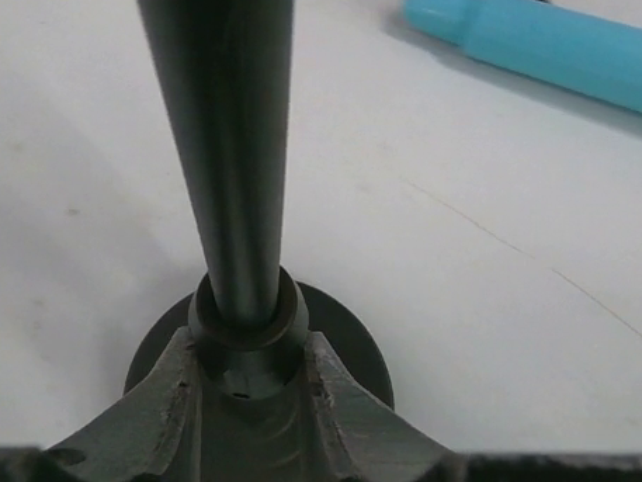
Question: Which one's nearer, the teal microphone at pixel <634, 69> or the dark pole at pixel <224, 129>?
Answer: dark pole

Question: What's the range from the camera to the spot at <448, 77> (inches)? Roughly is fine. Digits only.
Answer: 12

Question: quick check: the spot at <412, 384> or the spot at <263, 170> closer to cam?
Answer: spot at <263, 170>

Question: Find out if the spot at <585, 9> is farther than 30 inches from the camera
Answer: no

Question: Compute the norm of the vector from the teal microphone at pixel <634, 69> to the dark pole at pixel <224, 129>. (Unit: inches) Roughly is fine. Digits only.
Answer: 11

